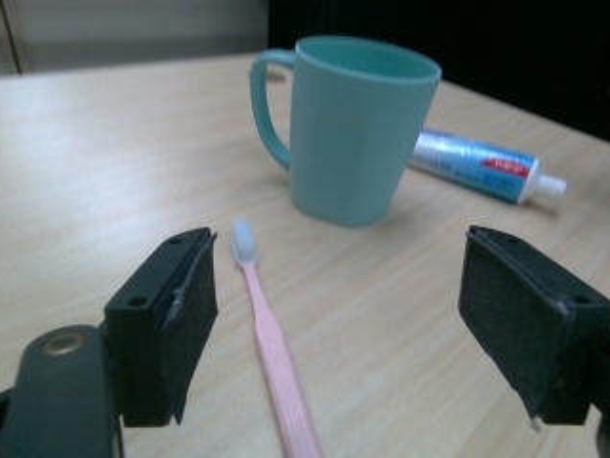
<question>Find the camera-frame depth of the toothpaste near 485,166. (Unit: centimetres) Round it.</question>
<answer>about 33 centimetres</answer>
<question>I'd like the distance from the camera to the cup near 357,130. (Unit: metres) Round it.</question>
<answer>about 0.23 metres</answer>
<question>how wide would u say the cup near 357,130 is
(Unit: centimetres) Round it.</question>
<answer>about 11 centimetres</answer>
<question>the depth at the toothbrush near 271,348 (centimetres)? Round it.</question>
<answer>about 19 centimetres</answer>
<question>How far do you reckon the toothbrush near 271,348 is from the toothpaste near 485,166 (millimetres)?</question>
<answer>about 235 millimetres</answer>
